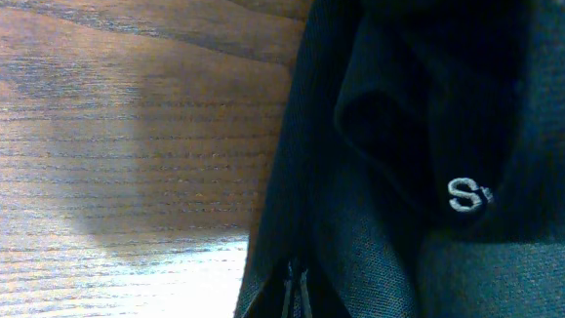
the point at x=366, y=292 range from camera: 11.6 cm
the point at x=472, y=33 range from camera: 10.4 cm
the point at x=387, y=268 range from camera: 11.6 cm
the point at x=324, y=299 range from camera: 6.6 cm
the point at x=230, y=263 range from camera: 11.2 cm
